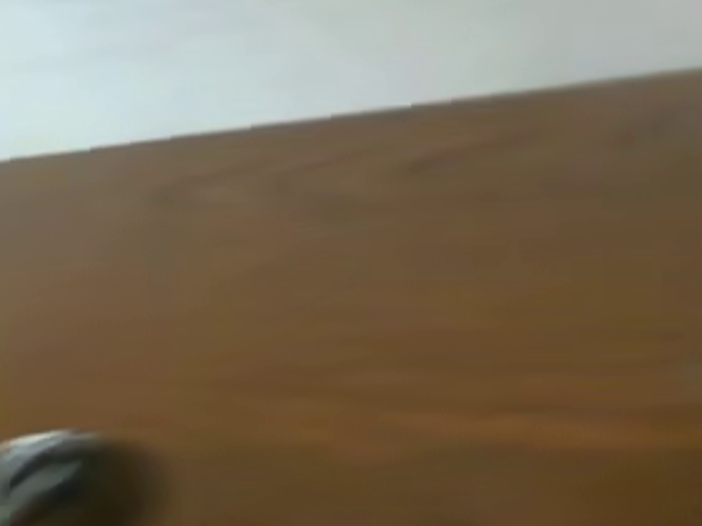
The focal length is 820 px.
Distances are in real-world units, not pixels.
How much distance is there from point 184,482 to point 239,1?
38.9cm

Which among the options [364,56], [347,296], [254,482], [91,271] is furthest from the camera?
[364,56]

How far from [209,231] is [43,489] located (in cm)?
22.2

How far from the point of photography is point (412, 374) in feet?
1.23

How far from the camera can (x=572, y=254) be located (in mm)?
418

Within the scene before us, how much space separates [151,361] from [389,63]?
0.982 ft

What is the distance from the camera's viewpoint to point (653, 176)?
0.46 meters

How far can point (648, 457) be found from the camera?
0.999 feet

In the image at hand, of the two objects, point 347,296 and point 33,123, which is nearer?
point 347,296

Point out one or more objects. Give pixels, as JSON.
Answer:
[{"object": "cables", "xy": [31, 512]}]

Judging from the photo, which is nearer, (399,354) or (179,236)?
(399,354)

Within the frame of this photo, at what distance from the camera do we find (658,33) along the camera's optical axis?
0.55 m

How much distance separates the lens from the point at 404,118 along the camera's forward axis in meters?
0.61

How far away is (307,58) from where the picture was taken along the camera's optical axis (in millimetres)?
620

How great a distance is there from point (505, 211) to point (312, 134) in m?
0.21

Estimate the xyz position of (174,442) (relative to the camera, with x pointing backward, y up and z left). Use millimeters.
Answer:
(-375, -82, 82)

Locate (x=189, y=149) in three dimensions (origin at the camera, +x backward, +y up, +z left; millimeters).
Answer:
(-669, 95, 135)

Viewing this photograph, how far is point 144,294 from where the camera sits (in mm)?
492
